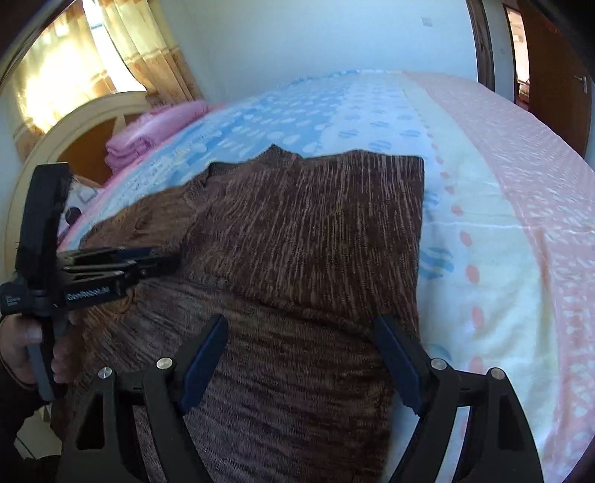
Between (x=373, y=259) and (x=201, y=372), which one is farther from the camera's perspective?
(x=373, y=259)

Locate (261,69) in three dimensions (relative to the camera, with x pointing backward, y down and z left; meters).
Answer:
(-1.615, -1.762, 0.367)

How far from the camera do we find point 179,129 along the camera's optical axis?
92.5 centimetres

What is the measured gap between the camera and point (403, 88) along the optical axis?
0.456 m

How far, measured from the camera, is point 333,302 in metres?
0.124

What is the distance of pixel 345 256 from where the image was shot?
140mm

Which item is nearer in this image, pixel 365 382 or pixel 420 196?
pixel 365 382

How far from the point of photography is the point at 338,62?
1423mm

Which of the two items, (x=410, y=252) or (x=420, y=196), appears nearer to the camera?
(x=410, y=252)

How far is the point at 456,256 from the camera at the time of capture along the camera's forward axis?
5.03 inches

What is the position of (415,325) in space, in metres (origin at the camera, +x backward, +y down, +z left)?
(-0.100, 0.035, -0.058)

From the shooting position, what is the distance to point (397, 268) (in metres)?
0.123

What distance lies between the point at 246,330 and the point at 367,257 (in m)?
0.085

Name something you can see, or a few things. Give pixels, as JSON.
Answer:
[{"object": "headboard", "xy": [74, 122]}]

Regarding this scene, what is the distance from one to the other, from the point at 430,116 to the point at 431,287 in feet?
1.112

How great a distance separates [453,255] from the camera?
129 mm

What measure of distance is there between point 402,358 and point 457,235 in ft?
0.371

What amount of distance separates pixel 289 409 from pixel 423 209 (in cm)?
16.9
